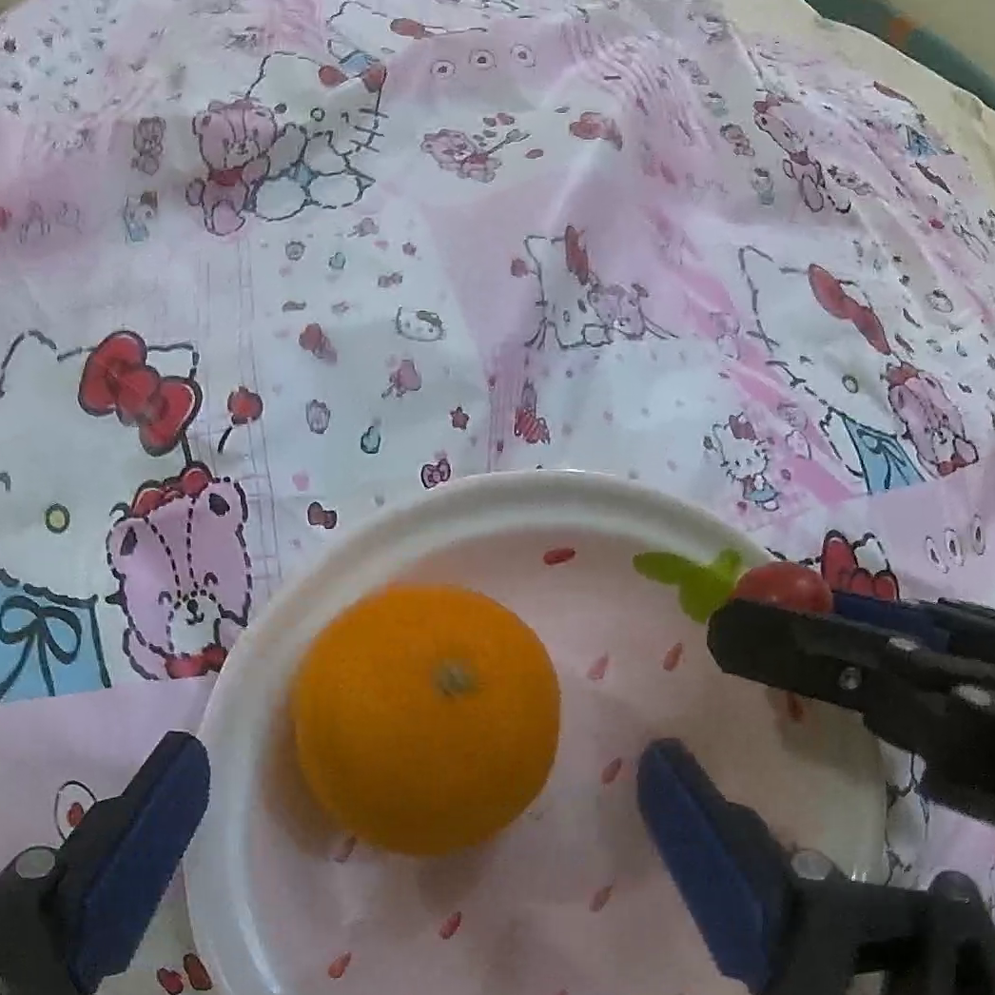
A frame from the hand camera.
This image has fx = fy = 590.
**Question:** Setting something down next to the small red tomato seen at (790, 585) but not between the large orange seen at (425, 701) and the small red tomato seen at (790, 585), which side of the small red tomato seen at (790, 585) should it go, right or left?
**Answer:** right

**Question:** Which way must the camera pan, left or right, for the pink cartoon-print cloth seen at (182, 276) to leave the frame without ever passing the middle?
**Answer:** right

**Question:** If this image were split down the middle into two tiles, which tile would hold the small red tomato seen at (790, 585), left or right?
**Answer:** right

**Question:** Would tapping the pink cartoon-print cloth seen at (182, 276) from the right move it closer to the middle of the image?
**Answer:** no

